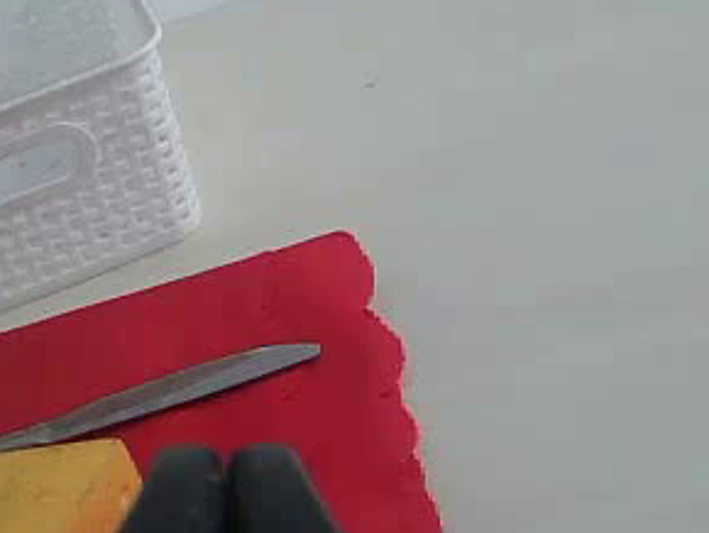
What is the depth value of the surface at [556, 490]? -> about 356 millimeters
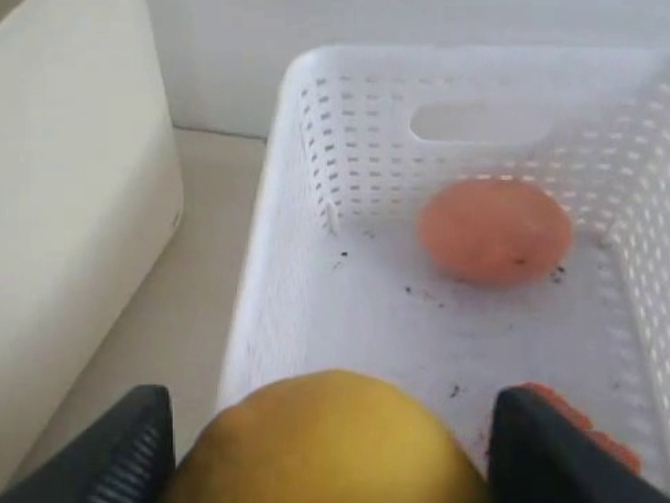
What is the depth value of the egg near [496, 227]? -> about 267 millimeters
